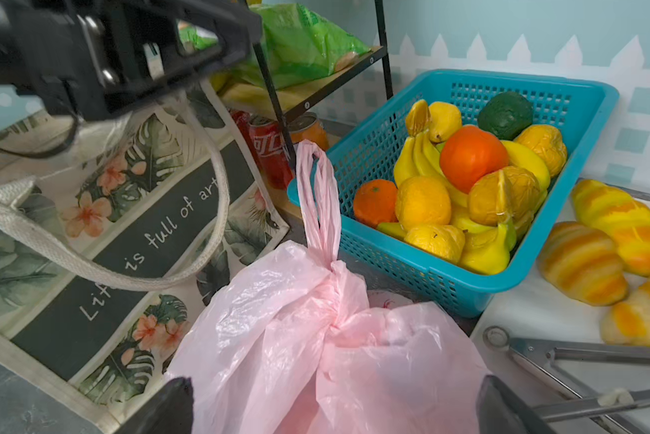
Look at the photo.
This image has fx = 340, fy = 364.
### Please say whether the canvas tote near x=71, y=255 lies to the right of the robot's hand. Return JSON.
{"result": false}

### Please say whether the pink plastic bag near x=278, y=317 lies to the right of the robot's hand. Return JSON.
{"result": false}

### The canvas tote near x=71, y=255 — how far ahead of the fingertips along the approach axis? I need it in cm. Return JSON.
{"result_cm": 15.6}

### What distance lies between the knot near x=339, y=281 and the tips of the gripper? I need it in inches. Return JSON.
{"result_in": 4.3}

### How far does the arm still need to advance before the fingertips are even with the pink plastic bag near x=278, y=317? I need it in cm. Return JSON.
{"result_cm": 9.2}

